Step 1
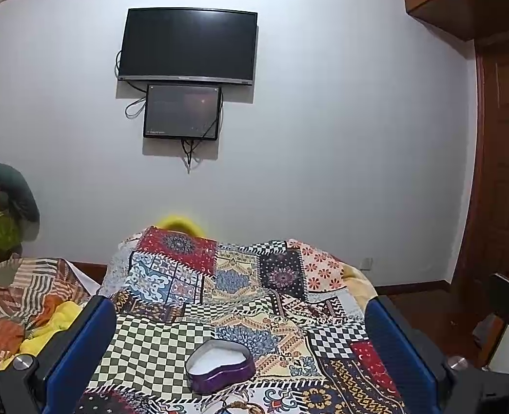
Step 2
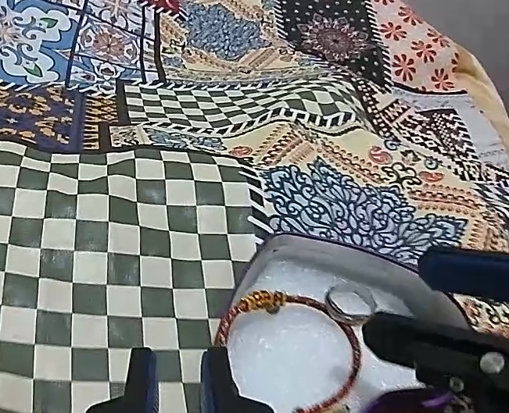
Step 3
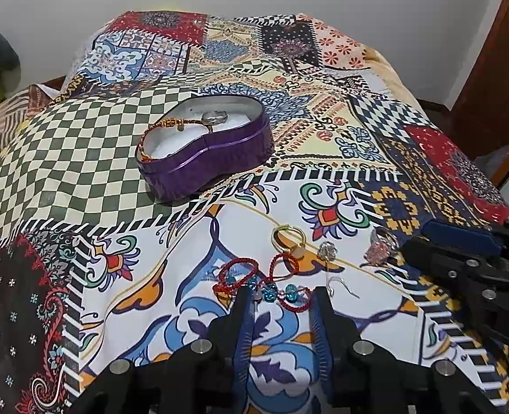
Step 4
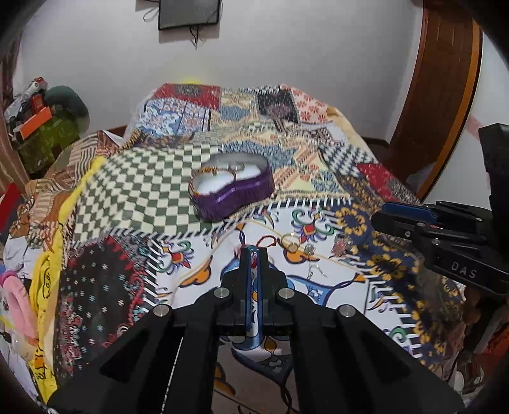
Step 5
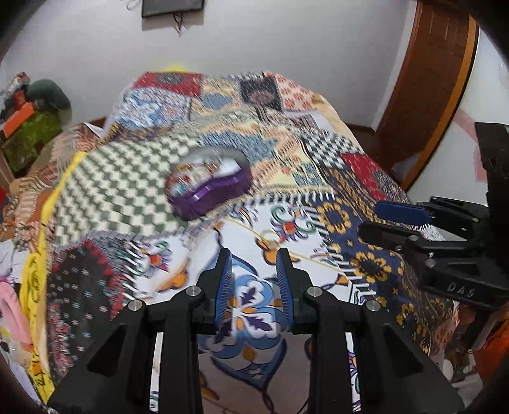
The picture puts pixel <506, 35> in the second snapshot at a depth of 1.7 m.
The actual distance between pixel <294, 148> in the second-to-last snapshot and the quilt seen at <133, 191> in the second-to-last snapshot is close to 0.3 m.
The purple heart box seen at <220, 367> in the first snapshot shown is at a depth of 0.4 m.
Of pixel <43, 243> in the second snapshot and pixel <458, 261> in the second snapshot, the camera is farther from pixel <43, 243> in the second snapshot.
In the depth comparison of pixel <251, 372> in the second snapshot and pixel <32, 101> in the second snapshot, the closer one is pixel <251, 372> in the second snapshot.
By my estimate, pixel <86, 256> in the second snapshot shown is 0.2 m from the camera.
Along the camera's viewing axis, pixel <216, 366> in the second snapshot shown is 0.1 m out.
